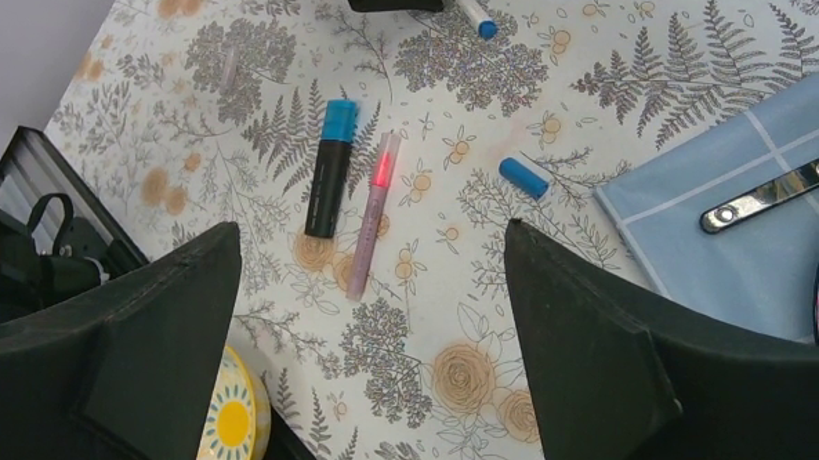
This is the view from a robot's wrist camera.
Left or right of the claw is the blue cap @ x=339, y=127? That's left.
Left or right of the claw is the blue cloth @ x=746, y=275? That's right.
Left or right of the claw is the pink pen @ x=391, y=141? That's right.
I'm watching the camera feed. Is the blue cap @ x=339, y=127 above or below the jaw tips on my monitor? The blue cap @ x=339, y=127 appears above the jaw tips in the picture.
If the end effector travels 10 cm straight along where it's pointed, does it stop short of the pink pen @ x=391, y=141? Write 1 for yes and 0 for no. 1
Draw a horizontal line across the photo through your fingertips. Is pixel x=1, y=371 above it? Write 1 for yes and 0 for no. 0.
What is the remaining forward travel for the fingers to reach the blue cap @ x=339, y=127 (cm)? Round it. 20 cm.
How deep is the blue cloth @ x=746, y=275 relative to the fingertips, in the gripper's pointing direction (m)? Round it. The blue cloth @ x=746, y=275 is 0.05 m ahead.
